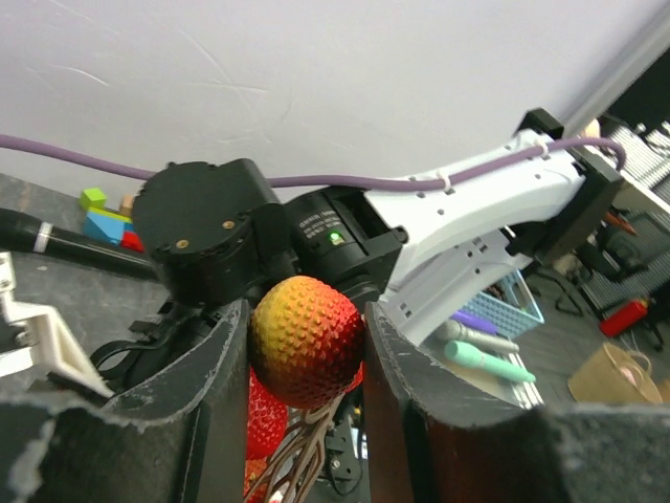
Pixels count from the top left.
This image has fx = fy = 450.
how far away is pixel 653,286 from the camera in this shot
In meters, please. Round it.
3.81 m
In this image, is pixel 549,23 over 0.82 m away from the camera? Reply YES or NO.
NO
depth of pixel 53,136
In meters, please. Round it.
0.61 m
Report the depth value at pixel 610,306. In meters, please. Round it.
3.83 m
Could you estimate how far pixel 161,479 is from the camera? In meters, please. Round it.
0.05 m
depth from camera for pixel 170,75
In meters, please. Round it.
0.59 m
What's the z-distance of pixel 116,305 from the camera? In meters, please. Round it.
0.55 m
